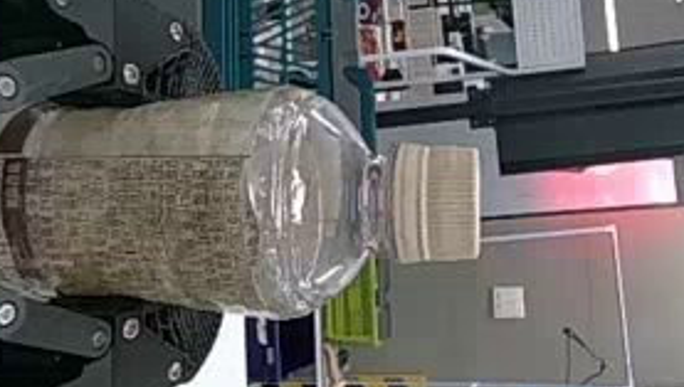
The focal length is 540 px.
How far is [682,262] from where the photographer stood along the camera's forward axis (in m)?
1.914

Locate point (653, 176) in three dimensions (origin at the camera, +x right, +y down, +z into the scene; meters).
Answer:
(1.257, -0.071, 2.016)

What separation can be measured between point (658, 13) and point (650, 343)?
11.689 ft

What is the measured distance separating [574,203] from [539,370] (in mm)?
693

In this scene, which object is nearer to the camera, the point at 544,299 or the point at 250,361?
the point at 250,361

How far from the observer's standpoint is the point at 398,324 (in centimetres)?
223.8

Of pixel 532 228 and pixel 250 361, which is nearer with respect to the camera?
pixel 250 361

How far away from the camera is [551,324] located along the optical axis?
6.668 ft

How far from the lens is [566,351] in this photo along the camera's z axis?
199.7cm

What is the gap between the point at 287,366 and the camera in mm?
1942

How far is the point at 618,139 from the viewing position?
1440mm

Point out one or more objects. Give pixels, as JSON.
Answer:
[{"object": "beige-capped bottle", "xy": [132, 200]}]

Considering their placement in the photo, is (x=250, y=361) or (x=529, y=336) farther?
(x=529, y=336)

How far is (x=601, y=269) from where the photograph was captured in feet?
6.571

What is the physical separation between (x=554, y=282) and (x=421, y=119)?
994 mm

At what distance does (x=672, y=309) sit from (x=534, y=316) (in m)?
0.526

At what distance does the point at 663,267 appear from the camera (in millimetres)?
1934

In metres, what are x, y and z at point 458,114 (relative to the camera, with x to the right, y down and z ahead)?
(0.332, -0.225, 1.497)
